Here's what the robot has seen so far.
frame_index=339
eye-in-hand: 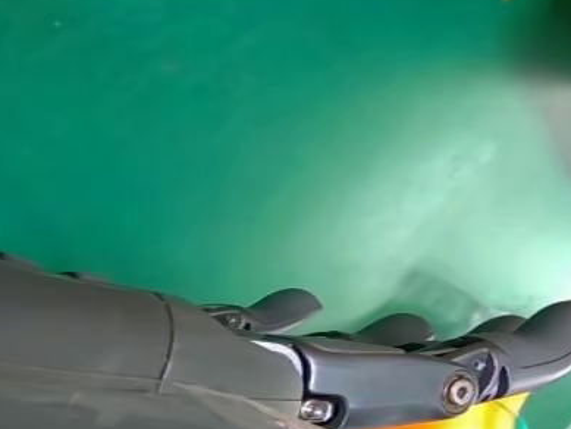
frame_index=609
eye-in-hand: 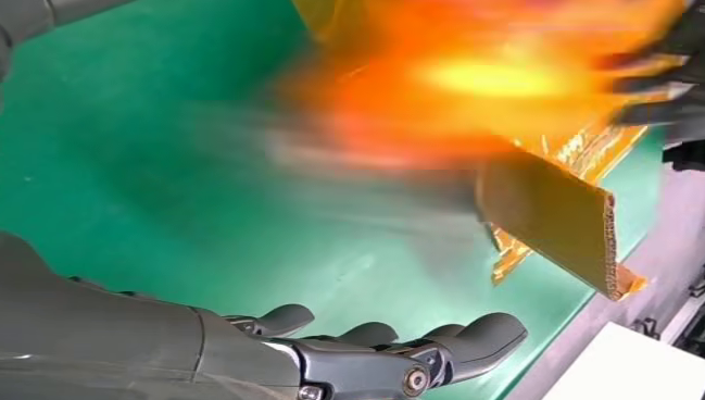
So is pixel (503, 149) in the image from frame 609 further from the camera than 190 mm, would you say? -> no
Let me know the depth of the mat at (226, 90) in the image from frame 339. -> 69 mm
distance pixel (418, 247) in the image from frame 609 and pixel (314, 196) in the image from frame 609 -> 29 mm
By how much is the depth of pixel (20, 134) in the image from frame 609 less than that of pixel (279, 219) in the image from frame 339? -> 20 mm
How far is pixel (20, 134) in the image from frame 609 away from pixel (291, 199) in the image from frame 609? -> 37 mm
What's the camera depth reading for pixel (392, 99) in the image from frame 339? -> 78 mm
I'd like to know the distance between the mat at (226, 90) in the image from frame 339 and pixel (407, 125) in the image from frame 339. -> 24 mm
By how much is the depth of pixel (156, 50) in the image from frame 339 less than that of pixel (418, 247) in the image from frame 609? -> 36 mm
